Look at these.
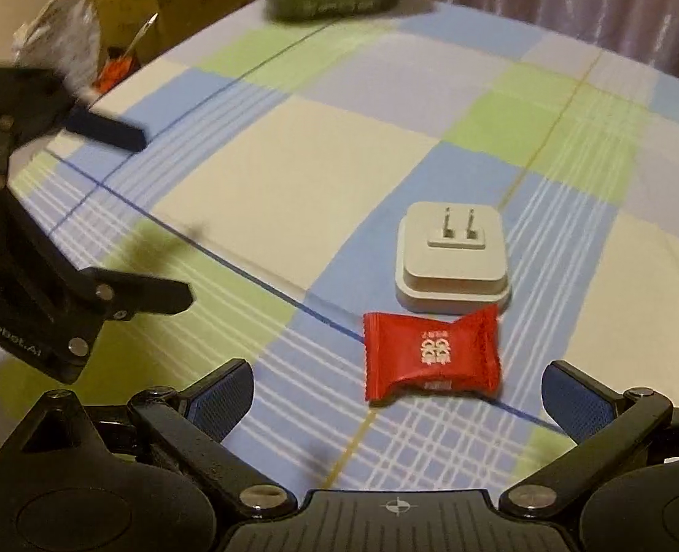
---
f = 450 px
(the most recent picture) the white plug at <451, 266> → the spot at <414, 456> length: 9.7 centimetres
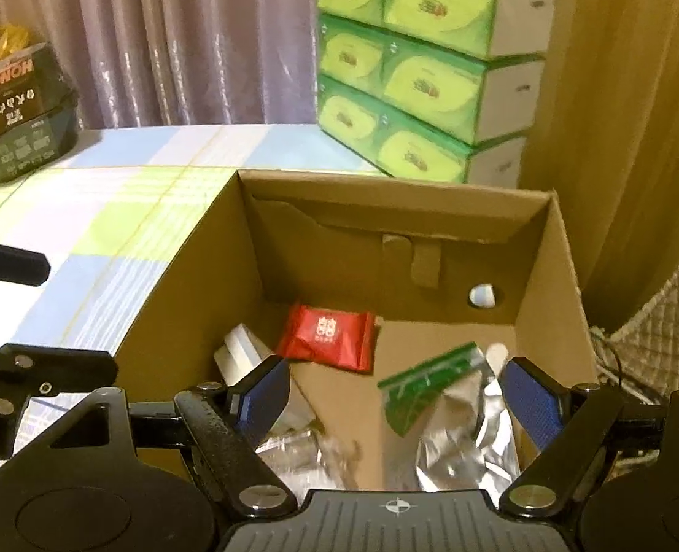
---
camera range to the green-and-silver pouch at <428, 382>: 27.7 centimetres
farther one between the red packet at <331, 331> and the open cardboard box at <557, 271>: the red packet
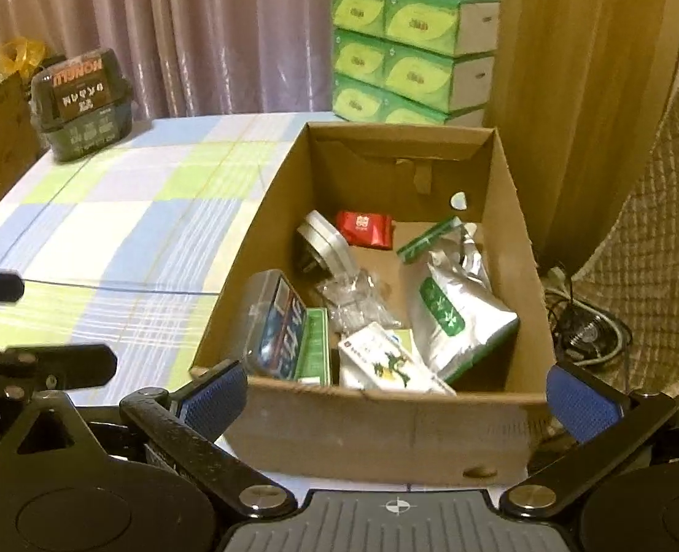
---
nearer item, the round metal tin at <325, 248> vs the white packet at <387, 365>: the white packet
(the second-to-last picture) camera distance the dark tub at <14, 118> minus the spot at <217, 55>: -82.8 centimetres
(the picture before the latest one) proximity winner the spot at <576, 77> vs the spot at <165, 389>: the spot at <165, 389>
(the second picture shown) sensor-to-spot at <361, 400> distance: 31.5 centimetres
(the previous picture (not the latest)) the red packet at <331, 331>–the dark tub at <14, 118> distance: 56.3 centimetres
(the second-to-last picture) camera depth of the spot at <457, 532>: 5.1 centimetres
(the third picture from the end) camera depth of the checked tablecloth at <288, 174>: 32.6 centimetres
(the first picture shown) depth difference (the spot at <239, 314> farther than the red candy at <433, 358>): 4.7 centimetres
